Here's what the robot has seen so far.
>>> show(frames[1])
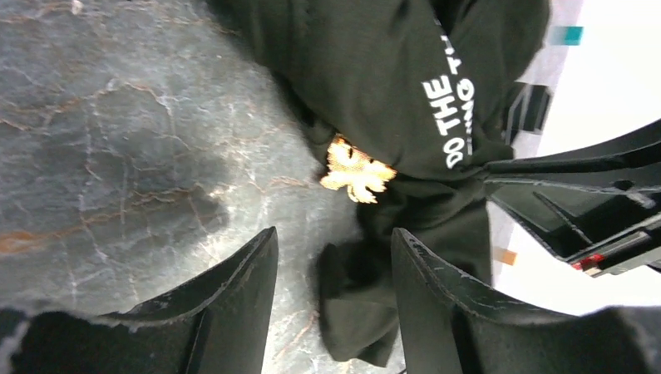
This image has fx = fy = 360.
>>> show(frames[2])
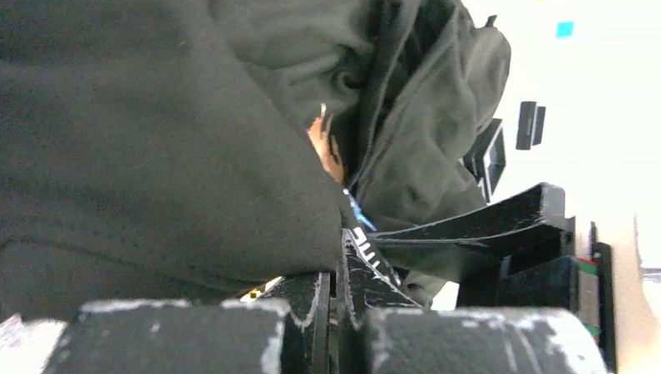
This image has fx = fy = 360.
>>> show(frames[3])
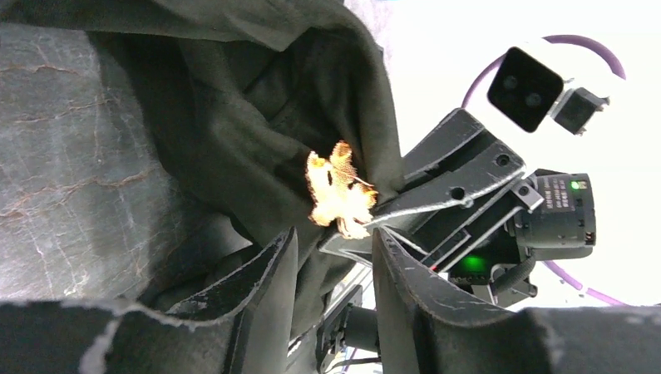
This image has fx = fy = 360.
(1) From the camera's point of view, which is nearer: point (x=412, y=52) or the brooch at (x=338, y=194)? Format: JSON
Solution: {"answer": "brooch at (x=338, y=194)"}
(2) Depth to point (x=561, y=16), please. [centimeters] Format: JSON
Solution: {"answer_cm": 69.0}
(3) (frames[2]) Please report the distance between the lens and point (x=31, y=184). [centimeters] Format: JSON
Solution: {"answer_cm": 10.2}
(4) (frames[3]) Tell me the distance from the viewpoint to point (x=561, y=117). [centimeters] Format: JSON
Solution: {"answer_cm": 20.3}
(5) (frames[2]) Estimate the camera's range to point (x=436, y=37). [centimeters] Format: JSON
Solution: {"answer_cm": 21.3}
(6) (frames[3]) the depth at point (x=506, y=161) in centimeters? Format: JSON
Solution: {"answer_cm": 19.8}
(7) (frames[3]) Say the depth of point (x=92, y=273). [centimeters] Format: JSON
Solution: {"answer_cm": 17.7}
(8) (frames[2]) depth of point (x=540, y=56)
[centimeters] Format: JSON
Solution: {"answer_cm": 54.1}
